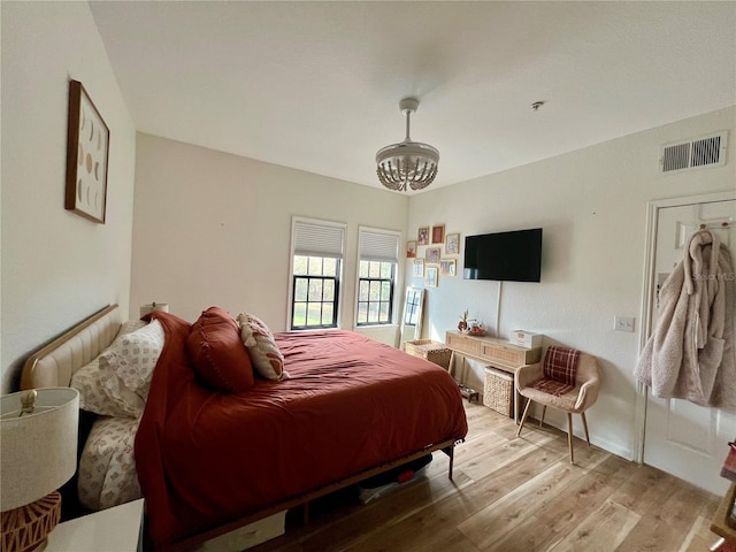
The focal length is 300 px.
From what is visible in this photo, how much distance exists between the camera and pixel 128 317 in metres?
2.99

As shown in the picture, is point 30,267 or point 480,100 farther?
point 480,100

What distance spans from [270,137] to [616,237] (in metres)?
3.27

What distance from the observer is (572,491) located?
2.06m

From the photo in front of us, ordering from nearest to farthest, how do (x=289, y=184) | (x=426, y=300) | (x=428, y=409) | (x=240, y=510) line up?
1. (x=240, y=510)
2. (x=428, y=409)
3. (x=289, y=184)
4. (x=426, y=300)

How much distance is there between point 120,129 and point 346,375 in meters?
2.53

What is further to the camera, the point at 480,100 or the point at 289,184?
the point at 289,184

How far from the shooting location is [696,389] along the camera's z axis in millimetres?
2055

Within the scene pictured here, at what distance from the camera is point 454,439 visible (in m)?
2.13

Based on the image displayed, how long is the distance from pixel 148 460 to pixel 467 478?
1972mm

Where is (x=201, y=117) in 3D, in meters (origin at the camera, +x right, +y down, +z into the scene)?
(-1.44, -1.37, 2.62)

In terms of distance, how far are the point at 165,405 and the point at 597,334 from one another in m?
3.27

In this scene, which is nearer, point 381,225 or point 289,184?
point 289,184

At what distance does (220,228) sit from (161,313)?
1.58 metres

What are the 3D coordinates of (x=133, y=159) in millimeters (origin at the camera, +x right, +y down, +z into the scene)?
(-2257, -1126, 2920)

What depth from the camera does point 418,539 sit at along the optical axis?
1.64 metres

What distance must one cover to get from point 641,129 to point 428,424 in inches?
113

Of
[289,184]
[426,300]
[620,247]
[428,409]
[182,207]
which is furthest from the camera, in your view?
[426,300]

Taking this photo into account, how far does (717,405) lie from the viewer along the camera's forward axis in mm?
2082

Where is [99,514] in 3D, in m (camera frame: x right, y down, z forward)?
(-0.83, 0.74, 0.94)

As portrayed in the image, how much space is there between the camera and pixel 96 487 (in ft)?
3.76

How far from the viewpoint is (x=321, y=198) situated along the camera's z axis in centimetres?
405

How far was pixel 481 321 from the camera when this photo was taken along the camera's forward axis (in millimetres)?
3715
